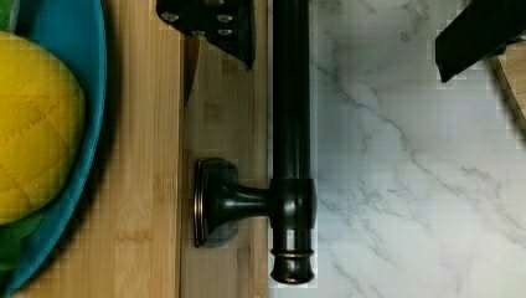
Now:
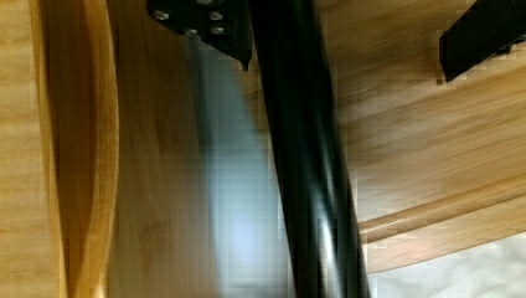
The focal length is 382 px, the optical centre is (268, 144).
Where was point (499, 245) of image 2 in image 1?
out of view
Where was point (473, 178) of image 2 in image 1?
out of view
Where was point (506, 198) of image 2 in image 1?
out of view
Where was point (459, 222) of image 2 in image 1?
out of view
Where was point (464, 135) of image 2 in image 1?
out of view
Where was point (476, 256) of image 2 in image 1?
out of view
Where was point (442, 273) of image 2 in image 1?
out of view
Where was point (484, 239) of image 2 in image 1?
out of view
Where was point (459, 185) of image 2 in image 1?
out of view
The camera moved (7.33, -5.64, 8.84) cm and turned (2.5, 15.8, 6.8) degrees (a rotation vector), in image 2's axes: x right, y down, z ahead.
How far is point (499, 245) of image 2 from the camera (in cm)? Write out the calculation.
In image 1: out of view, so can't triangulate
Depth by eye ≈ 18.5 cm
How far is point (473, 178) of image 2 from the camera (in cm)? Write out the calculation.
In image 1: out of view, so can't triangulate
Depth by eye ≈ 17.6 cm
